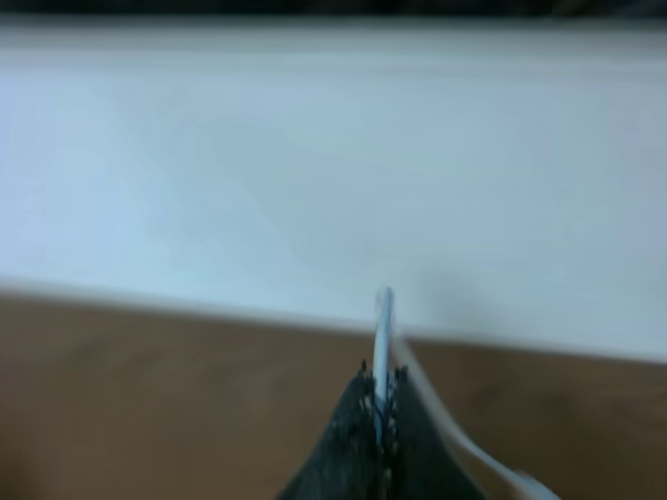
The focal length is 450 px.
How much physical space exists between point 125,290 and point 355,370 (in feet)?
1.240

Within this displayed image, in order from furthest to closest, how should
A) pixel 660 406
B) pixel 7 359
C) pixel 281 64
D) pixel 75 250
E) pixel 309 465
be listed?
pixel 75 250
pixel 7 359
pixel 660 406
pixel 281 64
pixel 309 465

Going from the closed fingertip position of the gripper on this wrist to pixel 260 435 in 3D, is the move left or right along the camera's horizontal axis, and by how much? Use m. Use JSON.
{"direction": "left", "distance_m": 0.087}

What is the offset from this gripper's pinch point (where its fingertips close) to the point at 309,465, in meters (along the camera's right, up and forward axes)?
(-0.011, 0.005, -0.034)

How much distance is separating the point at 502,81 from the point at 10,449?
643mm

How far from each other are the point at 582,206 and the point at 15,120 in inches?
26.04

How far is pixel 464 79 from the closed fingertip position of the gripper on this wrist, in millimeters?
386

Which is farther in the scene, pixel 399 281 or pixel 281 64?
pixel 399 281

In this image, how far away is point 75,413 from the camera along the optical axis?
55.1 cm

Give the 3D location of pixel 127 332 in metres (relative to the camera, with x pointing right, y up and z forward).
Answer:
(-0.283, -0.114, 0.646)

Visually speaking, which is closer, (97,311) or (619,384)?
(619,384)

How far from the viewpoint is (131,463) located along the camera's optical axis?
19.56 inches

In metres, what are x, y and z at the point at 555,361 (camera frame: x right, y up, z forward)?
(0.278, -0.140, 0.543)

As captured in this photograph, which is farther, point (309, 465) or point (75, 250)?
point (75, 250)

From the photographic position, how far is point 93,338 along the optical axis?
64.2cm

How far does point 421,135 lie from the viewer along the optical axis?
45.0cm

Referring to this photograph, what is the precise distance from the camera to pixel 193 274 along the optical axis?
65.5cm

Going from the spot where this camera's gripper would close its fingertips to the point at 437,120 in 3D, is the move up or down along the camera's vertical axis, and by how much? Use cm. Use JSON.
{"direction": "up", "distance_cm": 16.2}

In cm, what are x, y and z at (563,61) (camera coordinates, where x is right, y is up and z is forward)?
(20.2, 16.5, 37.7)

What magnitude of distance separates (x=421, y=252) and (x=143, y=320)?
15.98 inches

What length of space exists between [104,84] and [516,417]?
1.924 feet

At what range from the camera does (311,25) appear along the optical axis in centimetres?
42.6

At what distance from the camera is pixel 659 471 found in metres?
0.428

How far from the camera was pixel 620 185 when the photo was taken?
0.425 m

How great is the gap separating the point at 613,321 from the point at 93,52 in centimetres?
66.3

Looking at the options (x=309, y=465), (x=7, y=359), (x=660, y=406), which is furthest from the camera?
(x=7, y=359)

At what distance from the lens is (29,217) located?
2.198 feet
